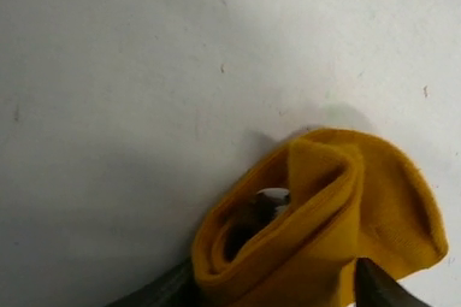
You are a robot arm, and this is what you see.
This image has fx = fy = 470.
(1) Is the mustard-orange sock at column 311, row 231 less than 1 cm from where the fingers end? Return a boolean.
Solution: False
